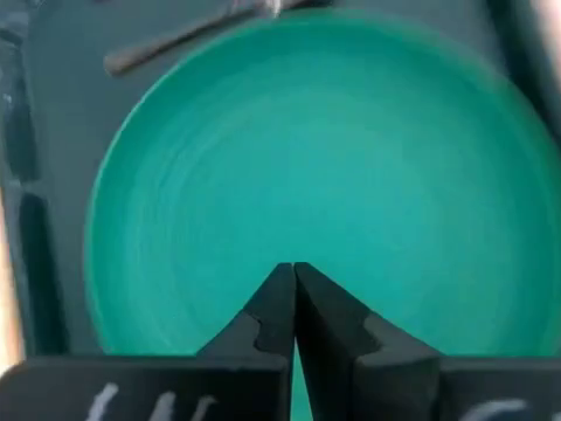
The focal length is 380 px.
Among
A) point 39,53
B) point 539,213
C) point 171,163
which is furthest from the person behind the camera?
point 39,53

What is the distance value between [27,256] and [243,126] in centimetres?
16.9

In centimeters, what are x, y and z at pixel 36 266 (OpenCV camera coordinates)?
(-16.5, 3.8, 24.4)

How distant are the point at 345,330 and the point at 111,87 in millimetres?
255

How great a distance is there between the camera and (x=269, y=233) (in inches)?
9.18

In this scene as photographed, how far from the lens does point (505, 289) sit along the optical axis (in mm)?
209

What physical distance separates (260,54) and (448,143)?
4.68 inches

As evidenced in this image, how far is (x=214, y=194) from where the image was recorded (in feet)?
0.783

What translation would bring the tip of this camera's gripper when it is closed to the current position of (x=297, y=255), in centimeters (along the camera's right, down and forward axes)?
(0.7, 0.8, 12.0)

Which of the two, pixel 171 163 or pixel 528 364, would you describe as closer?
pixel 528 364

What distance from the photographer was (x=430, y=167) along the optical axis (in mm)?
223

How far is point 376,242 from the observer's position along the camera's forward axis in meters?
0.226

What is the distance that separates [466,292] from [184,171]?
180mm

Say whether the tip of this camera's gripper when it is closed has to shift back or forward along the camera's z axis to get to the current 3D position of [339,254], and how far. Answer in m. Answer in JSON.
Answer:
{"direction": "forward", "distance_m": 0.118}

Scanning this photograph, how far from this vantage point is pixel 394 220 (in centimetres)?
22.6

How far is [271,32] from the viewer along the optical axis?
21.6cm

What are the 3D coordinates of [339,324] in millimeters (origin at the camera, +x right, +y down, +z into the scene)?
(11, 21, 69)

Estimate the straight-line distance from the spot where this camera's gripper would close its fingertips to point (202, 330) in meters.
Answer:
0.140

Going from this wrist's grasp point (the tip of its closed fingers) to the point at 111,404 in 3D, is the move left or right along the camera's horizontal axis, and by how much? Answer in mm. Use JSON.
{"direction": "left", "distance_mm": 19}

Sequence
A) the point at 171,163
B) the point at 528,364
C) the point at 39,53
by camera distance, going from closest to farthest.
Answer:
the point at 528,364 → the point at 171,163 → the point at 39,53

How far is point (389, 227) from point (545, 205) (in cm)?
7.9

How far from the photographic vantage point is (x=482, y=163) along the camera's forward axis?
0.707 ft

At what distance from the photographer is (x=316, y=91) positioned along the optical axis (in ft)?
0.753

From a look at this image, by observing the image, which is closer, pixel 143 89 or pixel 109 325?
pixel 109 325

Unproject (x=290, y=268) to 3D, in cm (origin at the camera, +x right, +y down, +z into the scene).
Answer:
(0.2, 1.5, 10.1)

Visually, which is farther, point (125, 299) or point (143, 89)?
point (143, 89)

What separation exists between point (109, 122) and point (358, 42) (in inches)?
6.72
